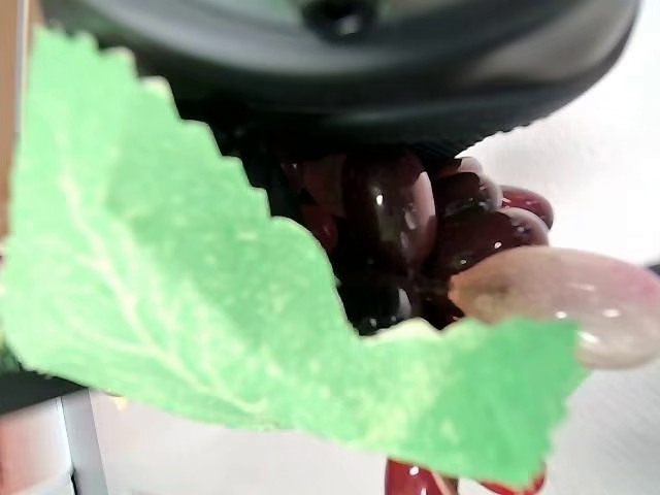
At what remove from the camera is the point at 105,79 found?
39mm

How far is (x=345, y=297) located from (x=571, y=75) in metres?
0.059

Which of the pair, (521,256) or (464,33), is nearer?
(464,33)

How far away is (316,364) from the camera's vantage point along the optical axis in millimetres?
53

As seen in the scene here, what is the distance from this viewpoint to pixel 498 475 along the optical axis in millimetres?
57

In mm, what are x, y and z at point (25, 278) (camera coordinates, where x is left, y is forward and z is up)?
(43, 43, -3)

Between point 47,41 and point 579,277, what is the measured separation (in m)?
0.095

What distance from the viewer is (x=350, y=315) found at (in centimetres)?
7.4

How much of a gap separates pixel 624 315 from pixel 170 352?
8.4 cm

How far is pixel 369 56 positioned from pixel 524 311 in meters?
0.054

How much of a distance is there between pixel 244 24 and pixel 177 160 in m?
0.020

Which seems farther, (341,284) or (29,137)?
(341,284)

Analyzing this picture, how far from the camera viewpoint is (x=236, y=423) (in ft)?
0.202

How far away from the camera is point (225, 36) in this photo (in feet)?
0.136

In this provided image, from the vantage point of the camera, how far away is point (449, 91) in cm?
4.9

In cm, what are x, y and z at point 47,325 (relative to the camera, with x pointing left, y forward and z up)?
(4.3, 4.7, -1.1)

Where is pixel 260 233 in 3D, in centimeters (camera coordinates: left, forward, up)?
(1.1, 4.8, 0.3)

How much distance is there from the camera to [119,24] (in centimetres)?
4.0

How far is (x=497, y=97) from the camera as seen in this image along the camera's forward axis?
0.163ft
